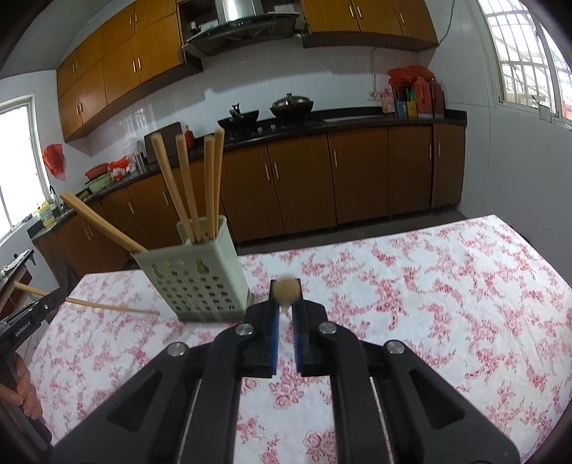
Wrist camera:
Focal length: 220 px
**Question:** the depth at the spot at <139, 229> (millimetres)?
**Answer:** 1557 millimetres

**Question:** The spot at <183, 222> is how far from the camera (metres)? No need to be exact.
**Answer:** 0.20 metres

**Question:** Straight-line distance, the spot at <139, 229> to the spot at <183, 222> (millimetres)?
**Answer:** 1760 millimetres

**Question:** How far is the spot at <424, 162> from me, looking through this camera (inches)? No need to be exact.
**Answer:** 52 inches

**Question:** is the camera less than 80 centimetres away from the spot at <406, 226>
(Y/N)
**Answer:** N

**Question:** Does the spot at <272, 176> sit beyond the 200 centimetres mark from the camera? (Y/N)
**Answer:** N

